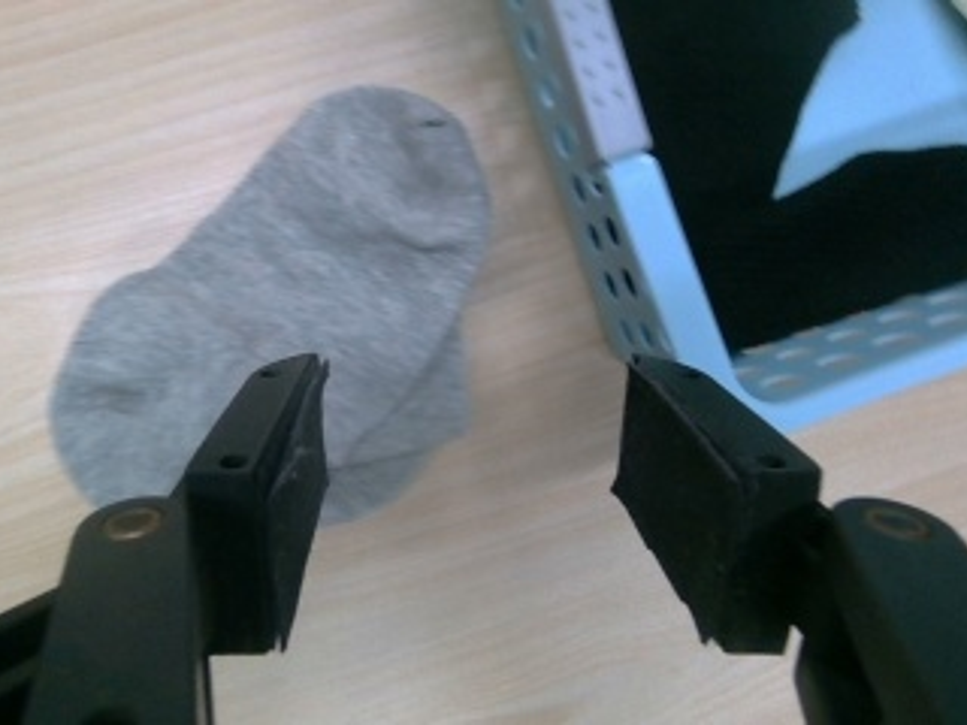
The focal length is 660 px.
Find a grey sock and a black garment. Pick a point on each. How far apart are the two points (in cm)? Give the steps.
Grey sock: pixel (324, 267), depth ~ 20.9 cm
Black garment: pixel (880, 234), depth ~ 20.3 cm
Offset in the image plane ~ 17.5 cm
Depth offset = 20.9 - 20.3 = 0.6 cm
Straight-line distance = sqrt(offset in the image plane**2 + depth offset**2) = sqrt(17.5**2 + 0.6**2) = 17.5 cm
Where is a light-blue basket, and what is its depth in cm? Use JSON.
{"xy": [844, 364], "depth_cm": 15.2}
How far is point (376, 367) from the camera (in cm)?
21.0
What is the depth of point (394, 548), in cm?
22.2
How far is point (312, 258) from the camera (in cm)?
20.8
